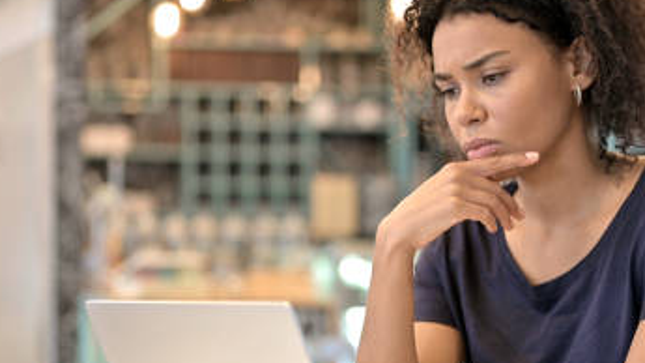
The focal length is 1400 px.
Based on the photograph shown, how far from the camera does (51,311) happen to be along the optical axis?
6169mm

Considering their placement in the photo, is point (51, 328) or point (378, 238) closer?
point (378, 238)

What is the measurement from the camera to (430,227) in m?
1.72

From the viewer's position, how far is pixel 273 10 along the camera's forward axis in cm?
1083

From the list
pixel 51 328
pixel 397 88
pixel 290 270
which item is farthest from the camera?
pixel 290 270

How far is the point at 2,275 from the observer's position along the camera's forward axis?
28.5 ft

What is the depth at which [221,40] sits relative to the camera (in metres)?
10.5

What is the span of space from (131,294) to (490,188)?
4521mm

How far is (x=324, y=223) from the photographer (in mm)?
10465

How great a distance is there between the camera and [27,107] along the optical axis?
859 cm

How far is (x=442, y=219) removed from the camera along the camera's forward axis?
1.72 metres

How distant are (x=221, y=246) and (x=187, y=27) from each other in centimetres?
166

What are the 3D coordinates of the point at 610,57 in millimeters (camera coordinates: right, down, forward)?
(368, -159, 1801)

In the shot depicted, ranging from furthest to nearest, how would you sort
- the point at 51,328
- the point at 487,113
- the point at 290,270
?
the point at 290,270, the point at 51,328, the point at 487,113

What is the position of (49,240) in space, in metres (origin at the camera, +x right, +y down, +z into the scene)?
(-1.24, 0.27, 6.38)

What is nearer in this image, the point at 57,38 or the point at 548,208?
the point at 548,208

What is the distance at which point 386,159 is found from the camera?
36.0 ft

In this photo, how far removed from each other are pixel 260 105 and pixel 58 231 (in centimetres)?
450

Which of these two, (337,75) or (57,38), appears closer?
(57,38)

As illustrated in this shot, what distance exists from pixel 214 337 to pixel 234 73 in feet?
30.3

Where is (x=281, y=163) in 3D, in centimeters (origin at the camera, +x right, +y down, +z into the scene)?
(-31, -13, 1056)

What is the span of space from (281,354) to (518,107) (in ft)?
1.98

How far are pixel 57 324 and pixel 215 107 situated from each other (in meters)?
4.49
